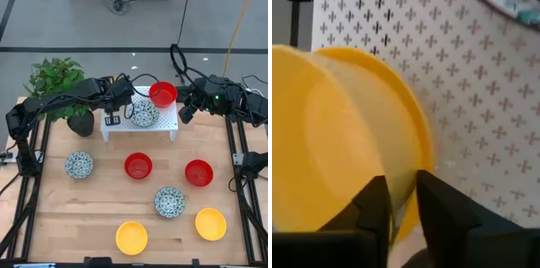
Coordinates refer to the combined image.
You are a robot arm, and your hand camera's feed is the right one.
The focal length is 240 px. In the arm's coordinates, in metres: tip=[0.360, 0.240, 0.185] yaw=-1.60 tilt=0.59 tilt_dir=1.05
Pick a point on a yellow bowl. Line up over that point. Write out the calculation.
Yellow bowl: at (324, 134)
Where the gripper would land: (400, 178)
Offset right in the picture ~ -0.068 m
Offset up in the picture ~ 0.017 m
Picture right, in the arm's axes = (cos(yaw), sin(yaw)) = (cos(-1.60), sin(-1.60)) = (-0.029, -1.000)
Picture up, in the arm's axes = (-sin(yaw), cos(yaw)) = (1.000, -0.029)
Move = offset right * picture right + offset up * picture up = -0.068 * (-0.029, -1.000) + 0.017 * (1.000, -0.029) = (0.019, 0.068) m
Target = tip + move = (0.360, 0.240) + (0.019, 0.068) = (0.379, 0.308) m
Length of the move = sqrt(0.019**2 + 0.068**2) = 0.071 m
Already lined up (within 0.02 m)? 0.071 >= 0.02, so no
